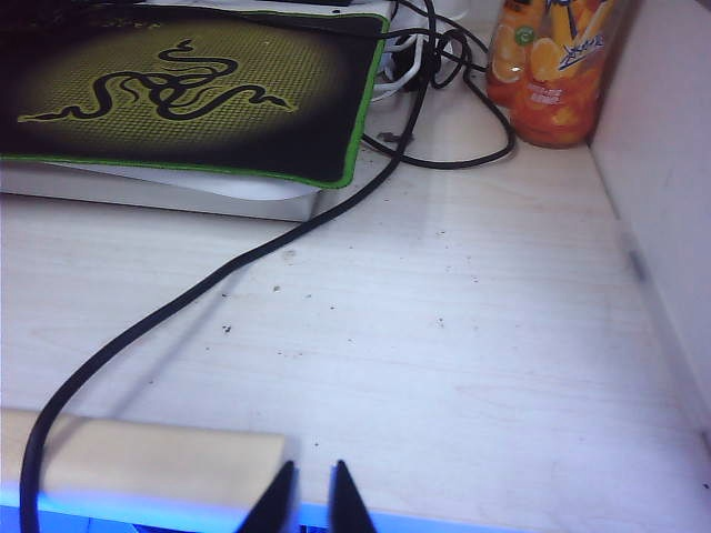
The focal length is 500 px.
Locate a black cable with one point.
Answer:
[219,274]

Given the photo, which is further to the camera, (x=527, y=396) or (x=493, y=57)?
(x=493, y=57)

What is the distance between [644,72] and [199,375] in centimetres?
32.9

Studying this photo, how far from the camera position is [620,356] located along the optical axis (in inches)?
10.42

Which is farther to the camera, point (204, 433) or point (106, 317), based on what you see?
point (106, 317)

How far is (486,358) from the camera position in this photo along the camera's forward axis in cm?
26.2

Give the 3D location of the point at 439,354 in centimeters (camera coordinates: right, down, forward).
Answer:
(4.0, 4.7, 26.3)

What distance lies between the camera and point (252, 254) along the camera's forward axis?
1.020 ft

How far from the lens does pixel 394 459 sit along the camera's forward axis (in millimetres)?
222

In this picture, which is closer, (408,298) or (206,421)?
(206,421)

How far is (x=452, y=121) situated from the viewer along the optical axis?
45.0 centimetres

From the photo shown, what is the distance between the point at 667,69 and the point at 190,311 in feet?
1.02

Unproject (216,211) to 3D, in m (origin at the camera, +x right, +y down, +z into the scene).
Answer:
(-0.093, -0.034, 0.323)

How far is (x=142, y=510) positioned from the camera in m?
0.20

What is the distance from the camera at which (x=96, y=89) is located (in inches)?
12.87

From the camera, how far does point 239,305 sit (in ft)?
0.93

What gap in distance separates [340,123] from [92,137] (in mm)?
139

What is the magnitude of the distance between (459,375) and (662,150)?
0.604 feet
